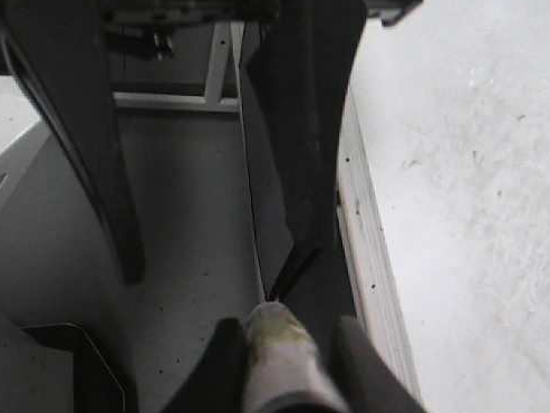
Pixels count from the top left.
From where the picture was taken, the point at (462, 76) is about 295 mm away.
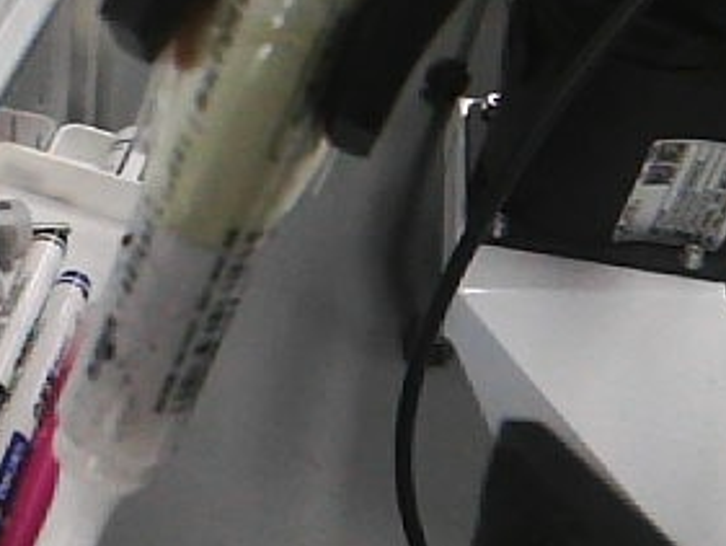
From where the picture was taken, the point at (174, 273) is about 137 mm away.
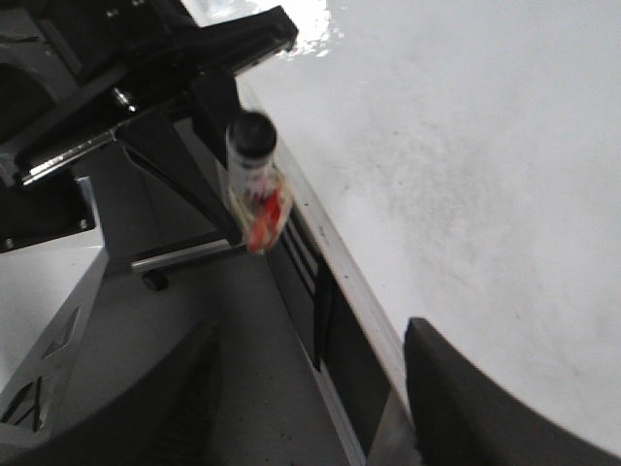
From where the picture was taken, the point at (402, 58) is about 360 mm away.
